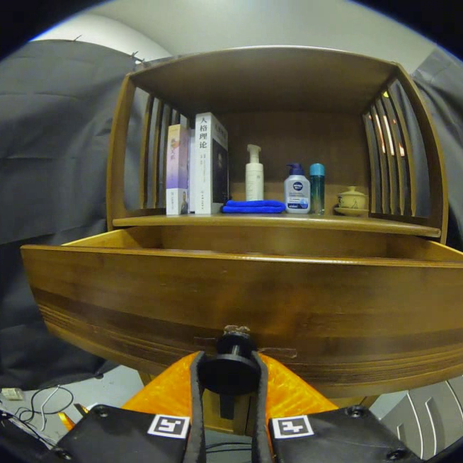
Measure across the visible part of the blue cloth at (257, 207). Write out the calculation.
Actual size: about 13.5 cm
Endpoints: (223, 207), (284, 207)
Size in the image = 284 - 223 = 61 px
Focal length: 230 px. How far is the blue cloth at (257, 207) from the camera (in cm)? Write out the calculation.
Distance from the camera = focal length * actual size / size in the image = 230 * 13.5 / 61 = 50.9 cm
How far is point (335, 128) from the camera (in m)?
0.52
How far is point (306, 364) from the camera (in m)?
0.17
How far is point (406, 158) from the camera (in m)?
0.31
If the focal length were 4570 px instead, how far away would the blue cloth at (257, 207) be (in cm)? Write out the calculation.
Distance from the camera = focal length * actual size / size in the image = 4570 * 13.5 / 61 = 1011.4 cm
